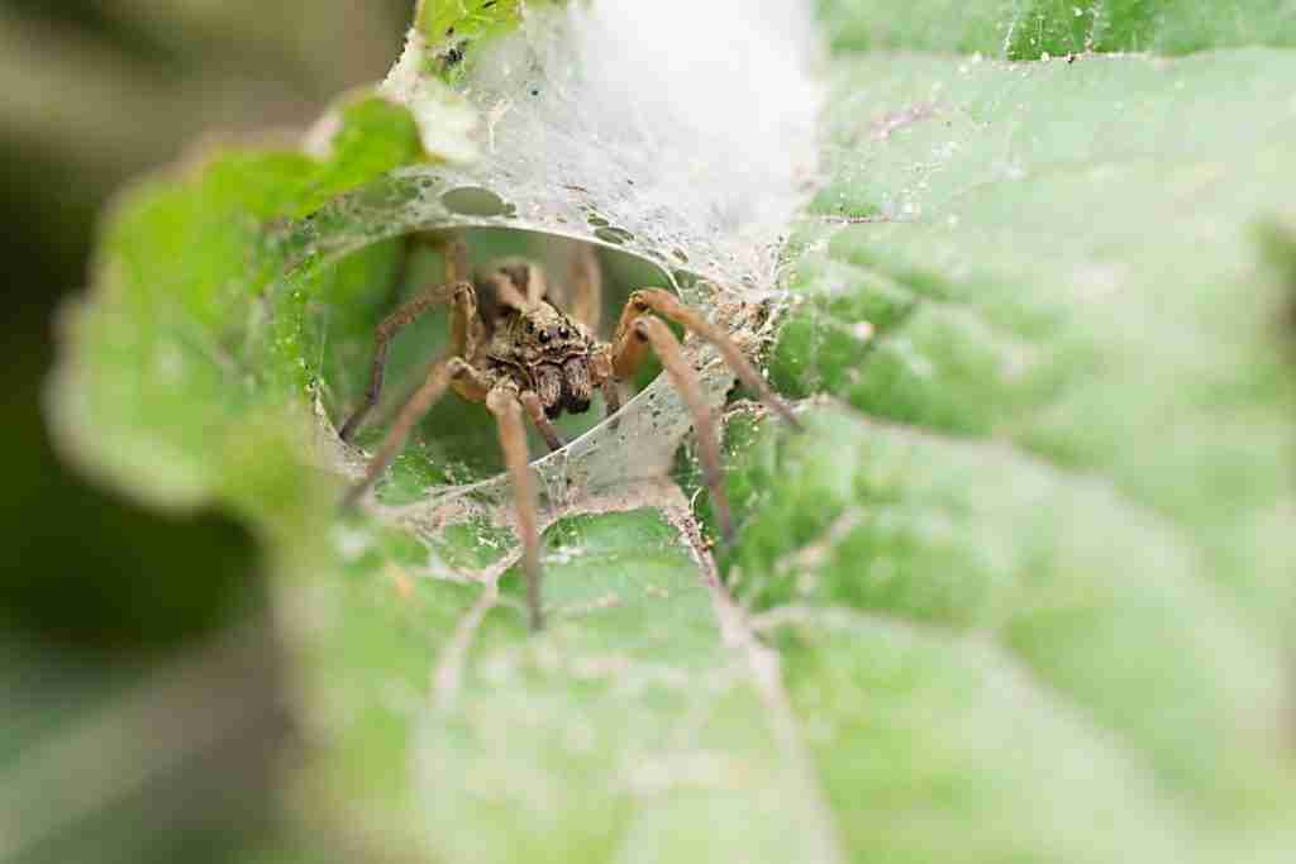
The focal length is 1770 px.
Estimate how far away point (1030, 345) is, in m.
0.085
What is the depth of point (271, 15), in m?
0.137
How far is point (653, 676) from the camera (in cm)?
8.9
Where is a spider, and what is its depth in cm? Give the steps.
Position in the image: (548, 372)
Endpoints: (373, 361), (790, 411)
Span in pixels = sqrt((790 - 373)^2 + (411 - 361)^2) = 420 px
Actual span ≈ 2.8 cm
Depth = focal length * actual span / span in pixels = 1770 * 2.8 / 420 = 11.8 cm
